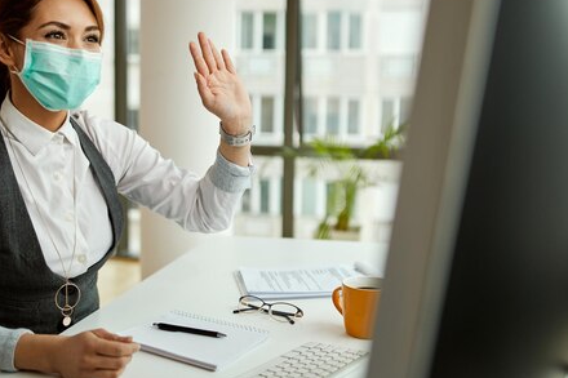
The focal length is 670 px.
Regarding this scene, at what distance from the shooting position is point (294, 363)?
1.02 meters

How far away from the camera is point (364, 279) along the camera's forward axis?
1.20 meters

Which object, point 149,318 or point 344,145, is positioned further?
point 344,145

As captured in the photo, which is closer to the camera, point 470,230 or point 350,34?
point 470,230

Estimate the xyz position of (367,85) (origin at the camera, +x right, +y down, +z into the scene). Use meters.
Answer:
(0.57, -0.71, 4.62)

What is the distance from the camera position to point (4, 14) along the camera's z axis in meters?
1.48

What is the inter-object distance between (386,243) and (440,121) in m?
0.06

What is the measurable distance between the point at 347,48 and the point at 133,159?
3.08 meters

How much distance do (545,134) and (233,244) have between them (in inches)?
61.5

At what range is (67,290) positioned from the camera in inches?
54.7

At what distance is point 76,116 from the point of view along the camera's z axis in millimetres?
1668

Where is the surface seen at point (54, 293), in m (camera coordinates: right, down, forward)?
(-0.47, 0.22, 1.37)

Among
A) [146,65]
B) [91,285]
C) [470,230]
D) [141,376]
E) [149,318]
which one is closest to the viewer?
[470,230]

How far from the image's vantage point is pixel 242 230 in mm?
4890

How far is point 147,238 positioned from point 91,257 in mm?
2301

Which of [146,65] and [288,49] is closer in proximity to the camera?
[146,65]

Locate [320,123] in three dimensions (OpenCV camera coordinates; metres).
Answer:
(0.25, -0.46, 4.66)

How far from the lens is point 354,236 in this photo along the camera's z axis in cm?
437

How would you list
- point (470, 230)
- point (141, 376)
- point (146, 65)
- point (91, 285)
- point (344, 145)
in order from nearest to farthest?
point (470, 230), point (141, 376), point (91, 285), point (146, 65), point (344, 145)

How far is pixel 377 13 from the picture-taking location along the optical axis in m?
4.48

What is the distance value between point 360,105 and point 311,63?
0.44m

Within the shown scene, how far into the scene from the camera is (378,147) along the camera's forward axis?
416cm

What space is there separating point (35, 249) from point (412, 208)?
1154mm
